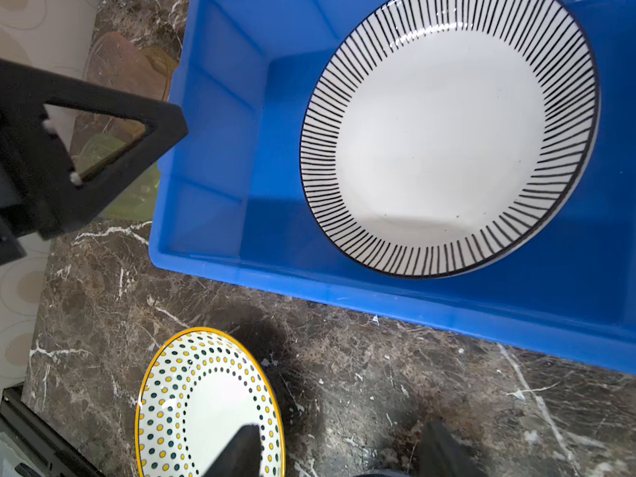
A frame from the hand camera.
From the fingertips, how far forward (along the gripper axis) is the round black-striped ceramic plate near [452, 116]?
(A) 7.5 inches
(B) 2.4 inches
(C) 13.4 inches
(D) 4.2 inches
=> (A) 7.5 inches
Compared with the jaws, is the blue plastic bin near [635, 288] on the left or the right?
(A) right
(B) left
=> (A) right
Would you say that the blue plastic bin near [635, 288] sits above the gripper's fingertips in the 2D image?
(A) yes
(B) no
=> (A) yes
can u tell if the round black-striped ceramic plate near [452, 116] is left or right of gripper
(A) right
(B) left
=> (A) right
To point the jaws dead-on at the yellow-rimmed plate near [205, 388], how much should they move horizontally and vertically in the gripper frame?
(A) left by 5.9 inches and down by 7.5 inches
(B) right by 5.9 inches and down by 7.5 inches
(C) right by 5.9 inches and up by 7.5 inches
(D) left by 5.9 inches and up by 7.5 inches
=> (A) left by 5.9 inches and down by 7.5 inches
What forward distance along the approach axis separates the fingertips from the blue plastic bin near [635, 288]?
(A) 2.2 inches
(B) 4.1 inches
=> (B) 4.1 inches
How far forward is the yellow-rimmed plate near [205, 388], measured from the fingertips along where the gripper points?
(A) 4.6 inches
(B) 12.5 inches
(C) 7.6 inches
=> (C) 7.6 inches
